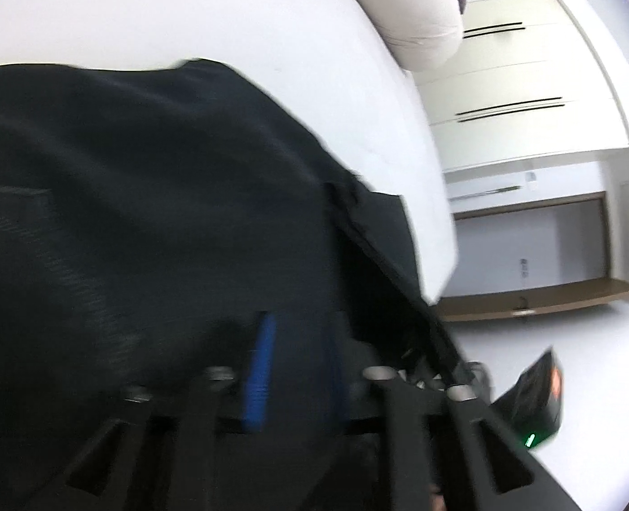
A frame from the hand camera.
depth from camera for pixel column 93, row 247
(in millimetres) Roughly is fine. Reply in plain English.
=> About 82 millimeters.
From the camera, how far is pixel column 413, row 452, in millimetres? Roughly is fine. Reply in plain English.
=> Estimated at 47 millimeters.
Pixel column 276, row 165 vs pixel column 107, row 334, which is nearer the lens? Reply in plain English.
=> Pixel column 107, row 334 is closer to the camera.
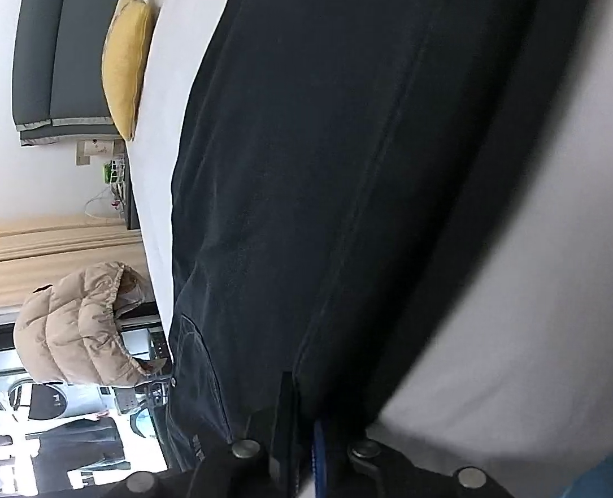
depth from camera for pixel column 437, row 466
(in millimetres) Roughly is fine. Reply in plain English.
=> About 85 millimeters.
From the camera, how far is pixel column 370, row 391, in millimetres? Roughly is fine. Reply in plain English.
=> Estimated at 107 millimeters.
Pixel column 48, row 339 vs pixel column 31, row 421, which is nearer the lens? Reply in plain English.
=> Pixel column 48, row 339 is closer to the camera.
